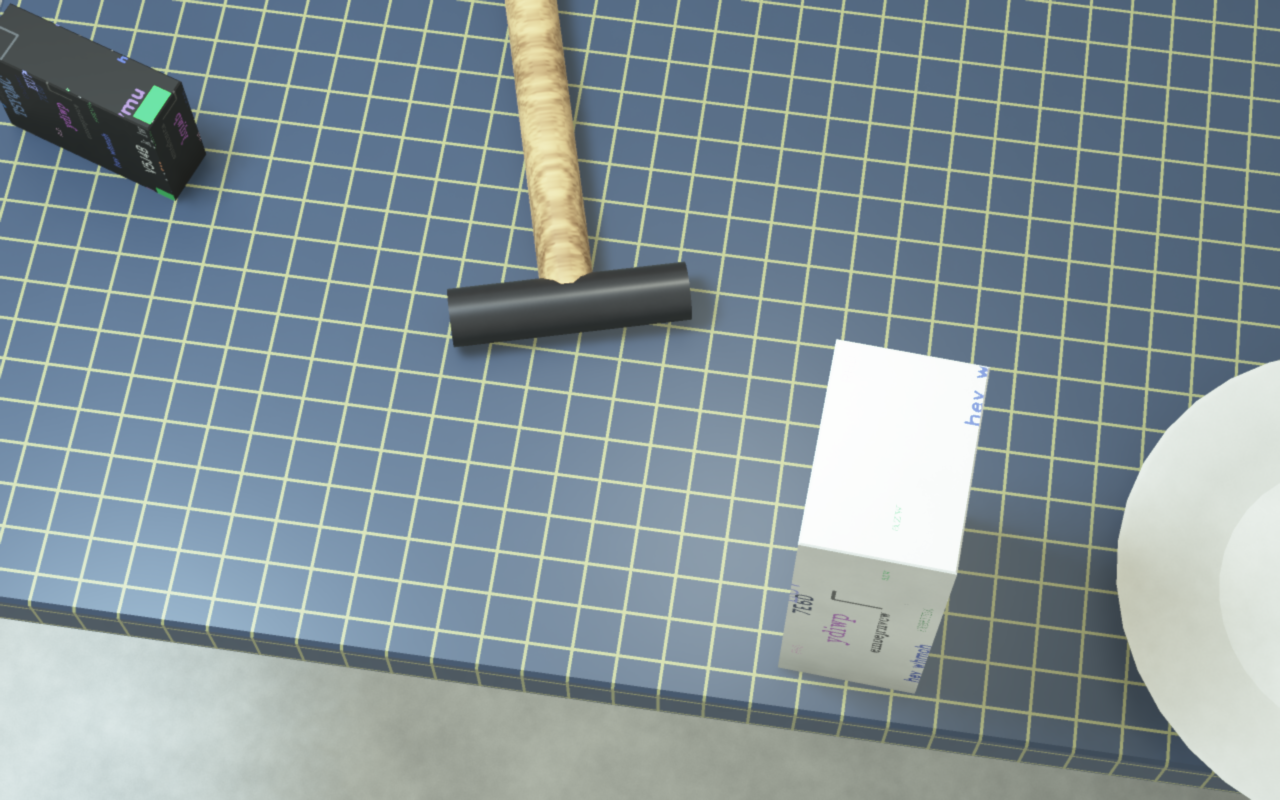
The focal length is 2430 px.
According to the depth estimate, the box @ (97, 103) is 43.1 inches from the camera.
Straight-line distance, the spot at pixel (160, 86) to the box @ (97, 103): 1.1 inches.
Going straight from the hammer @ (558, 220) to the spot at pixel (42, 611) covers 11.5 inches.
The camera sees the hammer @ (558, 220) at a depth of 44.1 inches.
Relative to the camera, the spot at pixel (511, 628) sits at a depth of 42.1 inches.
